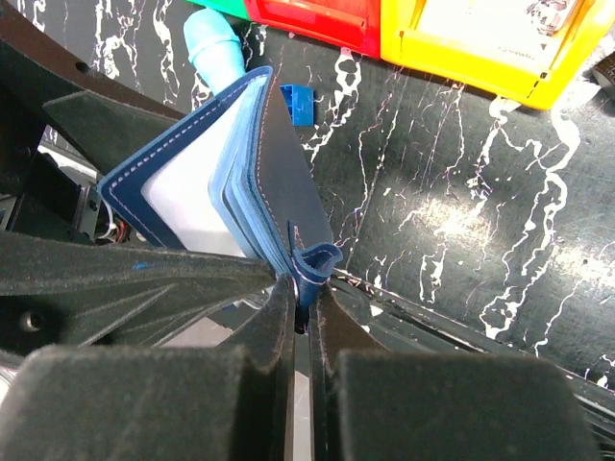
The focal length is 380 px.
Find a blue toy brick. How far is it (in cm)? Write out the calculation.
Position in the image: (298, 96)
Endpoints: (297, 84), (298, 124)
Apparent size = √((298 − 297)² + (124 − 84)²) = 40 px
Actual size ≈ 3.2 cm
Depth = focal length × actual size / apparent size = 380 × 3.2 / 40 = 30.4 cm
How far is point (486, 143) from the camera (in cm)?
28.7
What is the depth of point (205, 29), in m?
0.325
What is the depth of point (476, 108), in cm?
28.4
